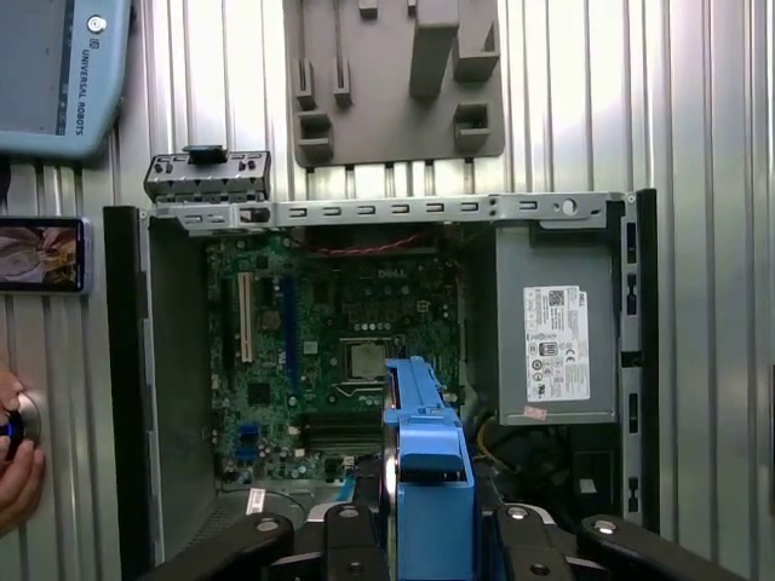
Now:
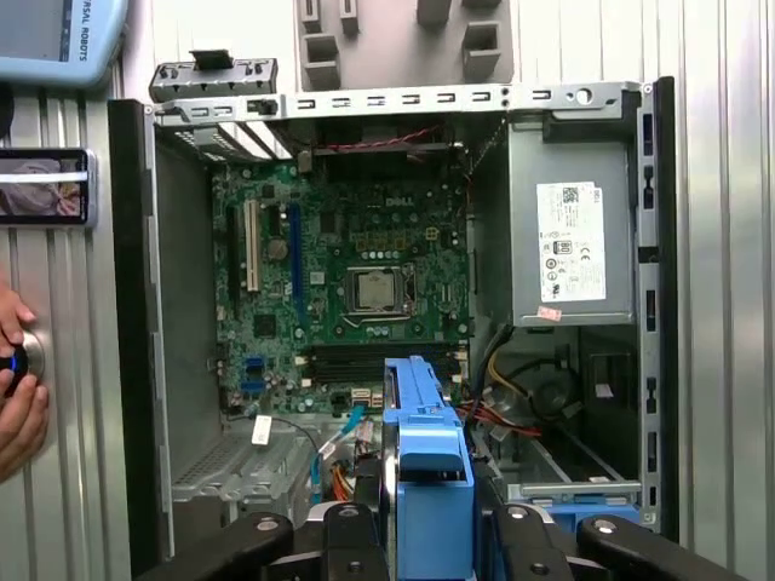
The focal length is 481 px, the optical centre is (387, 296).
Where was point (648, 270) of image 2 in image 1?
[631, 374]
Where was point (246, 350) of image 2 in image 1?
[240, 417]
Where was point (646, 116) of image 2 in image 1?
[629, 225]
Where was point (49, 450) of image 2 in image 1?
[44, 513]
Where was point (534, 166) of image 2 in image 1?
[521, 269]
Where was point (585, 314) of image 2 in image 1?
[569, 413]
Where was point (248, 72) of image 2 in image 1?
[242, 167]
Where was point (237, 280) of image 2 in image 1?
[232, 349]
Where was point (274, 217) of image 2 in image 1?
[267, 288]
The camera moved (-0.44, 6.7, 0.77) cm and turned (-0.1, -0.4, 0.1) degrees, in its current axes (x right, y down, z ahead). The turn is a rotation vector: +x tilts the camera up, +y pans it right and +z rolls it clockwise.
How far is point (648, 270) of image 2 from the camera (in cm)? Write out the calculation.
In image 1: (631, 374)
Lens distortion: small
Without the rotation = (631, 374) rotated by (0.1, 0.4, -0.1) degrees = (635, 373)
Shift in y = 373 - 270 = 103 px
Pixels from centre = 373 - 296 = 77 px
Depth = (focal length * move down - pixels from centre * move ahead) / shift = (481 * 6.7 - 77 * 0.77) / 103 = (3222.7 - 59.29) / 103 = 3163.41 / 103 = 30.7 cm
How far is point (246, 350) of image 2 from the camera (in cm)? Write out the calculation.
In image 1: (240, 417)
Lens distortion: small
Without the rotation = (240, 417) rotated by (0.1, 0.4, -0.1) degrees = (244, 416)
Shift in y = 416 - 350 = 66 px
Pixels from centre = 416 - 296 = 120 px
Depth = (focal length * move down - pixels from centre * move ahead) / shift = (481 * 6.7 - 120 * 0.77) / 66 = (3222.7 - 92.4) / 66 = 3130.3 / 66 = 47.4 cm
